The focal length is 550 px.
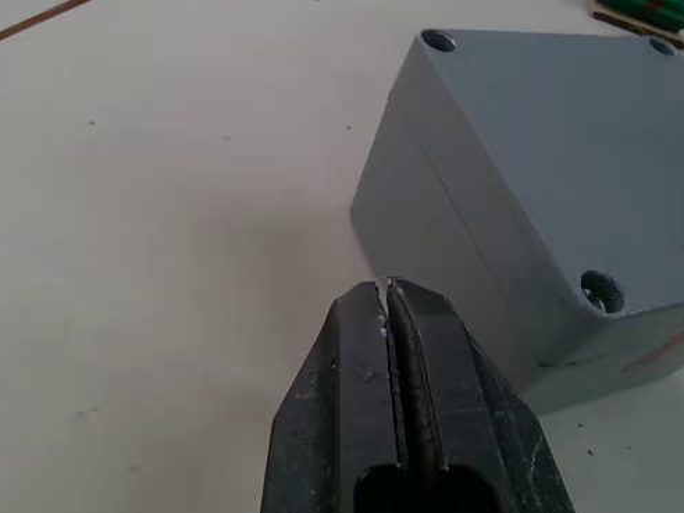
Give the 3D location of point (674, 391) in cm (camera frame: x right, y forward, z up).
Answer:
(8.8, 14.6, -3.6)

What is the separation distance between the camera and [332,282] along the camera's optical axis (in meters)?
0.140

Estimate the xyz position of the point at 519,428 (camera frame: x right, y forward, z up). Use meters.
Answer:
(0.020, 0.064, -0.020)

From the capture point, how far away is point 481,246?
0.104 m

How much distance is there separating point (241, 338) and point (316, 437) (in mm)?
63

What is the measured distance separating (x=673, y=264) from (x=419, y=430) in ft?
0.199

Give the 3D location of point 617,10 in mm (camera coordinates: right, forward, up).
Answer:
(139, 276, 124)

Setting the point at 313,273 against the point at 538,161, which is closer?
the point at 538,161

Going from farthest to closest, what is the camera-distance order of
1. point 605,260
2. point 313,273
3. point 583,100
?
point 313,273, point 583,100, point 605,260

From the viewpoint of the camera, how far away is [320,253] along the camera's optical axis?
0.144 meters

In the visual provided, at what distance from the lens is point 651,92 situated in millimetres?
127

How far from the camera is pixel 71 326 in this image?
0.115 m

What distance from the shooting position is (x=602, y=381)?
12.0cm

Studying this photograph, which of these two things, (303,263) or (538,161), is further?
(303,263)

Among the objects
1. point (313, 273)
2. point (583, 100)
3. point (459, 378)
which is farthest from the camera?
point (313, 273)

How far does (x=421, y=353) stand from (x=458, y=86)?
6.0 centimetres

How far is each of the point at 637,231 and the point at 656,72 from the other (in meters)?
0.058

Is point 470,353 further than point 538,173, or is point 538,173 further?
point 538,173

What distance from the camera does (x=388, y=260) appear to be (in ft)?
0.442

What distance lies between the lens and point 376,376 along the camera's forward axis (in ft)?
0.226

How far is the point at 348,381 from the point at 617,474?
9.3 centimetres

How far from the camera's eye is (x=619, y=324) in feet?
0.283
